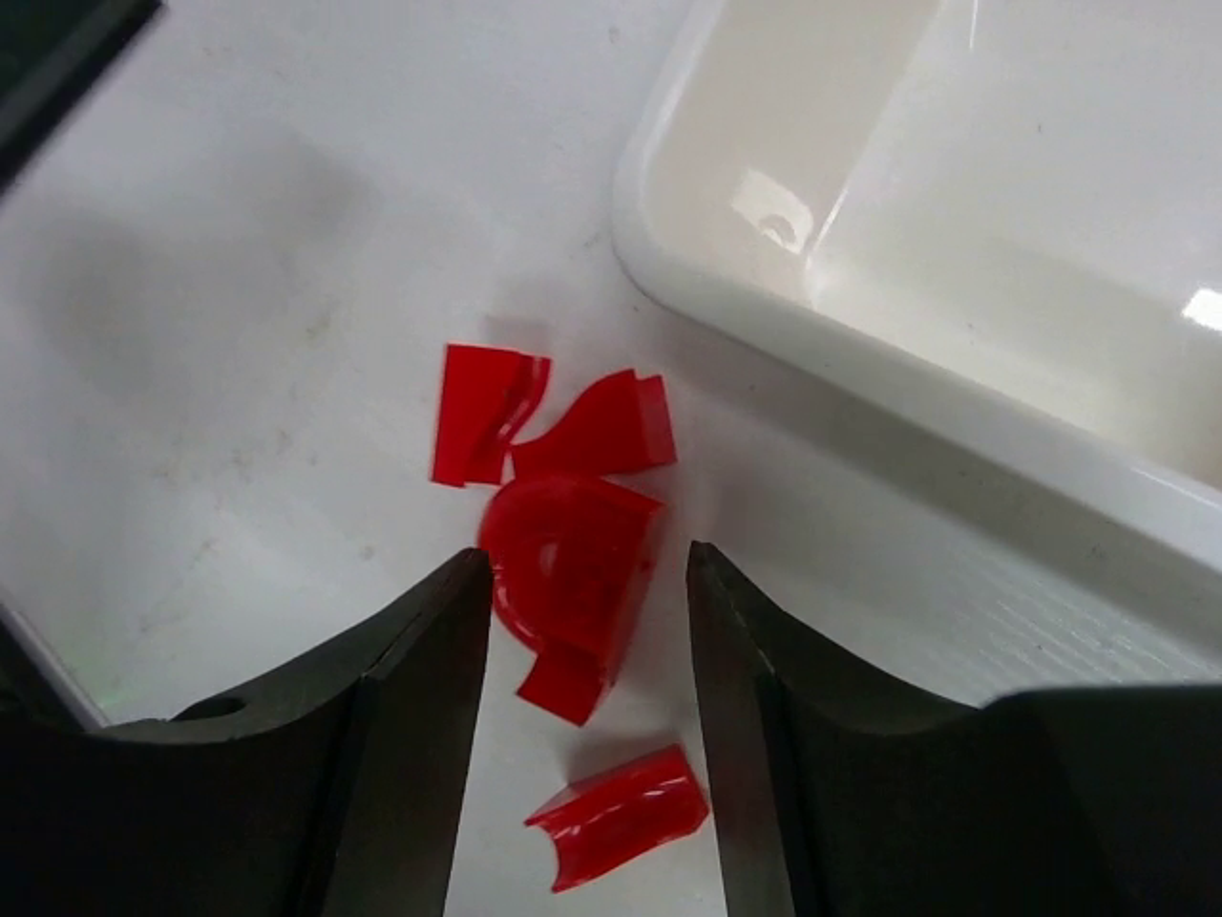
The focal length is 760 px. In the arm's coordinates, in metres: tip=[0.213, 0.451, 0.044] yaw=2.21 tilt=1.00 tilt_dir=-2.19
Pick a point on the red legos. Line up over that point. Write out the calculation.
Red legos: at (600, 425)
Going straight down, the gripper lands at: (588, 561)
Offset right in the image ≈ 0.002 m
Offset up in the image ≈ 0.027 m
Image right, in the arm's axes = (cos(yaw), sin(yaw)) = (cos(2.21), sin(2.21)) = (-0.597, 0.803)
Image up, in the arm's axes = (-sin(yaw), cos(yaw)) = (-0.803, -0.597)
Move = offset right × image right + offset up × image up = 0.002 × (-0.597, 0.803) + 0.027 × (-0.803, -0.597) = (-0.023, -0.015) m
Target = tip + move = (0.213, 0.451) + (-0.023, -0.015) = (0.190, 0.436) m
Distance to move = √((-0.023)² + (-0.015)²) = 0.027 m
Lined up before moving (within 0.02 m)? 0.027 ≥ 0.02, so no
